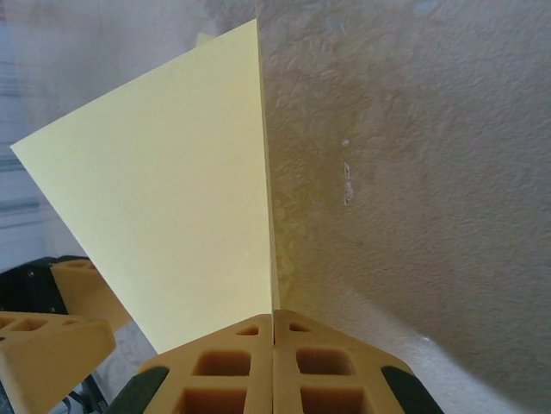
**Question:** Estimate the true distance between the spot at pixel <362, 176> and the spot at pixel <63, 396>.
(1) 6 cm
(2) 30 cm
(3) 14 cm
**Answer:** 3

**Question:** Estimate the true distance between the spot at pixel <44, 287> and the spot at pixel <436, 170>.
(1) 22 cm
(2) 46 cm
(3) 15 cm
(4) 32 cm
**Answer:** 1

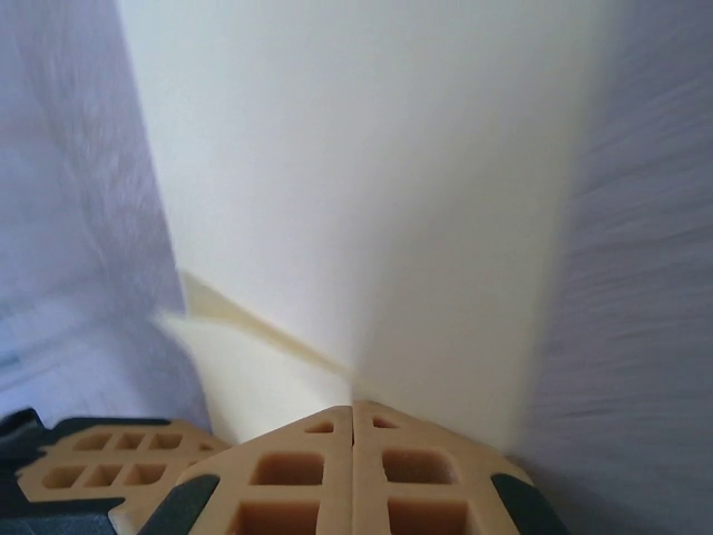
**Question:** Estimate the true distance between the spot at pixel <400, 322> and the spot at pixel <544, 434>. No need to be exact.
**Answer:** 3 cm

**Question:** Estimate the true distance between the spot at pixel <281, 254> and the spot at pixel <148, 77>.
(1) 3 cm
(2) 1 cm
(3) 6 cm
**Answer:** 3

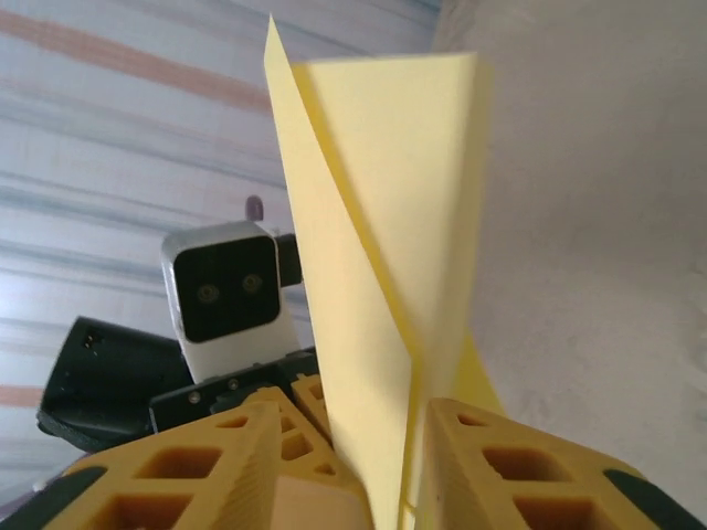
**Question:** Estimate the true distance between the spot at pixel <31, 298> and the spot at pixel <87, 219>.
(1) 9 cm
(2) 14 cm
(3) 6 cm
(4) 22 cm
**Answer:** 2

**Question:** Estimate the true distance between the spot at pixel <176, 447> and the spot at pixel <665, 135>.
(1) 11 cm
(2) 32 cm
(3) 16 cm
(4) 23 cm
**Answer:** 2

